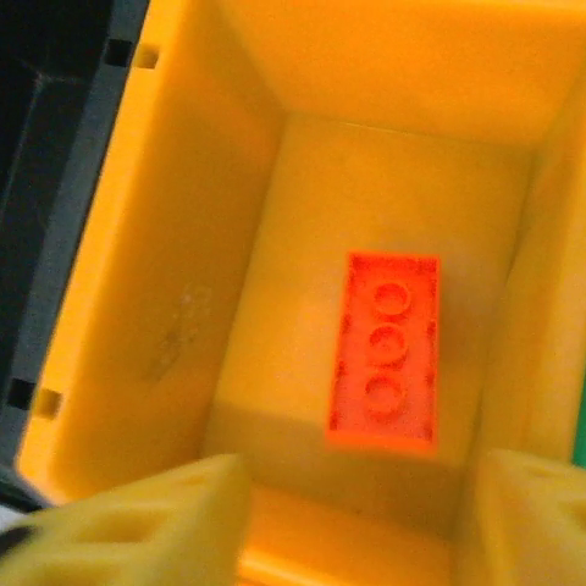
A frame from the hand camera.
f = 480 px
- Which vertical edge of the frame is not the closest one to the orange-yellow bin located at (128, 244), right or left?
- Right.
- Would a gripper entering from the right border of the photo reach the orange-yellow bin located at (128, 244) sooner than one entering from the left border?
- No.
